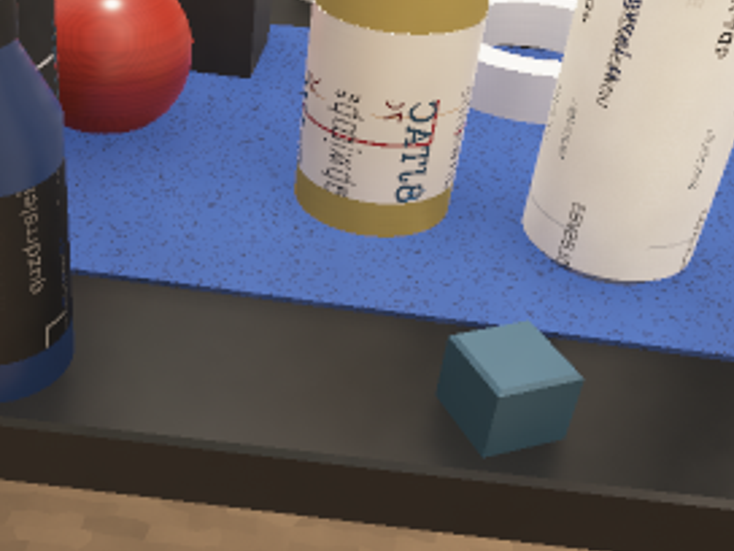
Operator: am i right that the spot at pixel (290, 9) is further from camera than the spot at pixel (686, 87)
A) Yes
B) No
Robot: A) Yes
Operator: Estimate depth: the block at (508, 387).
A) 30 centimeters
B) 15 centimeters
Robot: A) 30 centimeters
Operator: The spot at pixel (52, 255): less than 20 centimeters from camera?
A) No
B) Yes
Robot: A) No
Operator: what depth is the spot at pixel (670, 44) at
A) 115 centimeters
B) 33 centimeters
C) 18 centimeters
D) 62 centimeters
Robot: B) 33 centimeters
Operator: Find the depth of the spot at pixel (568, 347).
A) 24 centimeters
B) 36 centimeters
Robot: B) 36 centimeters
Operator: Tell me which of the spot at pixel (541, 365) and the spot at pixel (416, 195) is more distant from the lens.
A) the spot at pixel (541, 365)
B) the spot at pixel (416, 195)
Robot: B) the spot at pixel (416, 195)
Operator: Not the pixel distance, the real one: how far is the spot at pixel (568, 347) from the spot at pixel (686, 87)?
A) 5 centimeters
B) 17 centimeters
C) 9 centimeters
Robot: C) 9 centimeters
